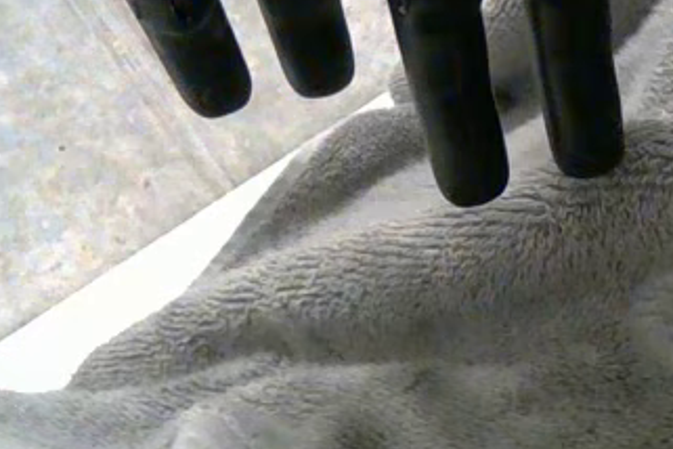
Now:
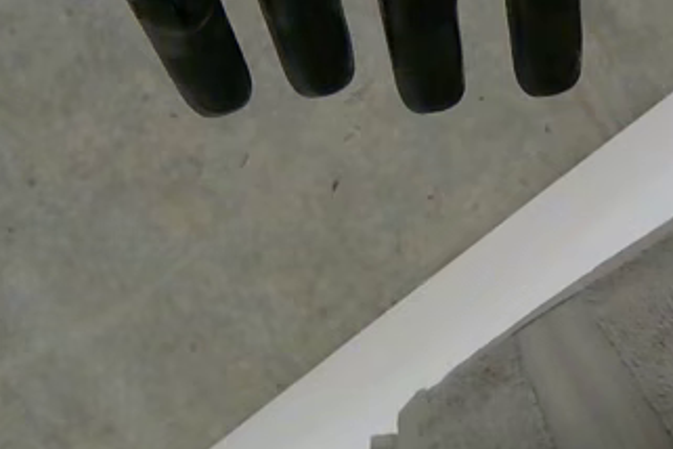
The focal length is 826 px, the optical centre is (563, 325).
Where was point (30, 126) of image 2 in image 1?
out of view
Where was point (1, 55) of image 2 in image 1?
out of view
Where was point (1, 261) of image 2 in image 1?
out of view
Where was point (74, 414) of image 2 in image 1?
out of view
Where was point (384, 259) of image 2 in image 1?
out of view
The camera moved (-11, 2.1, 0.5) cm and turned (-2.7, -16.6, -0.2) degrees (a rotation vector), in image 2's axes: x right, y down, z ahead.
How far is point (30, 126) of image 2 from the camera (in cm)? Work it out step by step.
Same point in image 1: out of view, so can't triangulate
Estimated depth ≈ 54.4 cm
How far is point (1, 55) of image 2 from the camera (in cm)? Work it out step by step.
Same point in image 1: out of view, so can't triangulate
Estimated depth ≈ 53.1 cm
